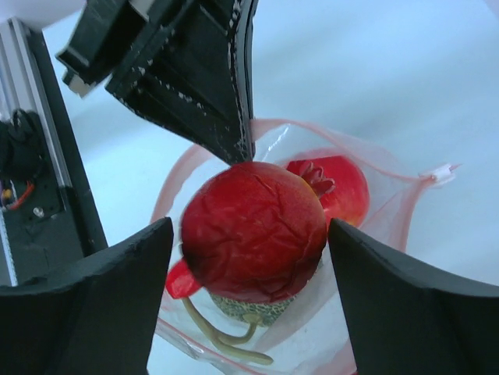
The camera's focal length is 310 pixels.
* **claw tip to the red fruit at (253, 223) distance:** 2.5 cm
